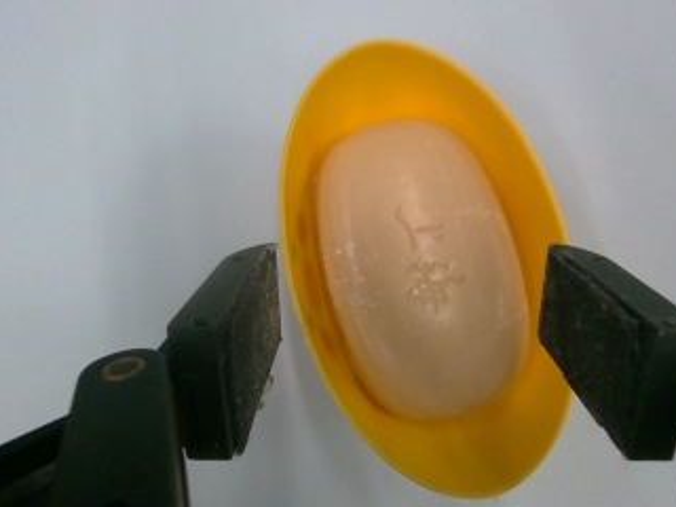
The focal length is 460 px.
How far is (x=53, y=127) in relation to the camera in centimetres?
20.6

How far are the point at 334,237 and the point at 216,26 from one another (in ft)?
0.45

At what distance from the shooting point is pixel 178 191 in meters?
0.19

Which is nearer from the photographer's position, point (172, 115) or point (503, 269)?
point (503, 269)

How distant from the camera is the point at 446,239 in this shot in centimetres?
11.6

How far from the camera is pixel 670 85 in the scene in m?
0.17

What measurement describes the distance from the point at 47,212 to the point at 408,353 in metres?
0.17

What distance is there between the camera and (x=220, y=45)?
7.98 inches

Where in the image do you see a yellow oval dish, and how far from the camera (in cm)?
(423,263), 11.4 cm

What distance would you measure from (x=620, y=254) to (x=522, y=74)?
0.270 ft

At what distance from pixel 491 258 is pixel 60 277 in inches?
6.69

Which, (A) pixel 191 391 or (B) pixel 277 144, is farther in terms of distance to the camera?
(B) pixel 277 144

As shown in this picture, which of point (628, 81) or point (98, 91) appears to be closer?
point (628, 81)

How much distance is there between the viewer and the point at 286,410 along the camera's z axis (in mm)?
174

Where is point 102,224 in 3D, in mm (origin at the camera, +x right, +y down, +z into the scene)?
(-96, -12, 195)

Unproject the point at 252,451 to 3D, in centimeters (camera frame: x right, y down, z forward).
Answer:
(-3.1, 7.3, 17.3)

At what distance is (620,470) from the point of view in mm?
154

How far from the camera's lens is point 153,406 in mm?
59
